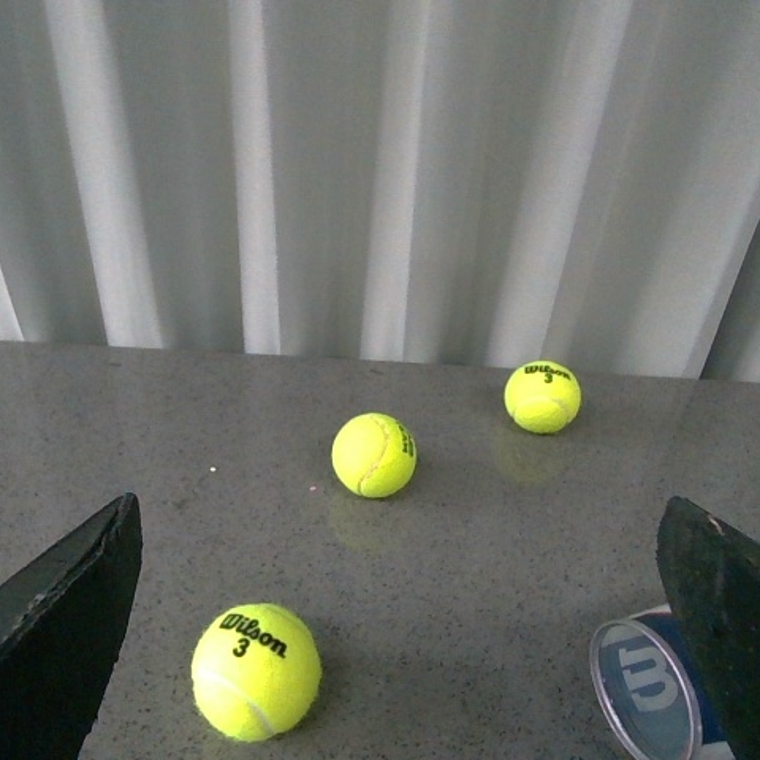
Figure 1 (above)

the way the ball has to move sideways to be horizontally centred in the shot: right.
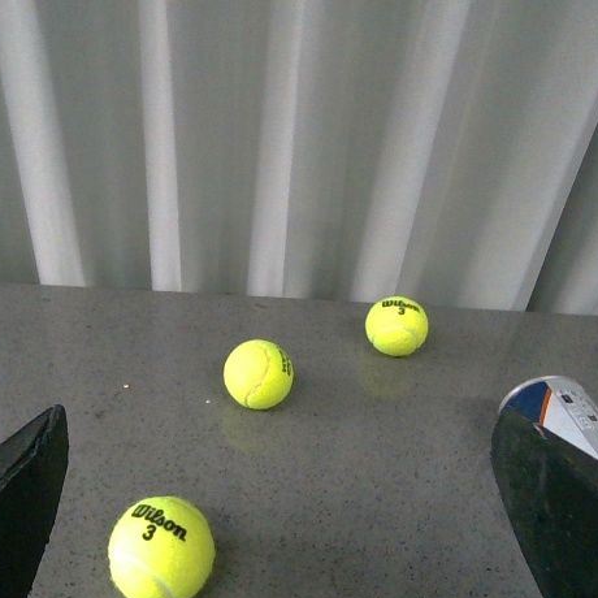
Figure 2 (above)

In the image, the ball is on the left.
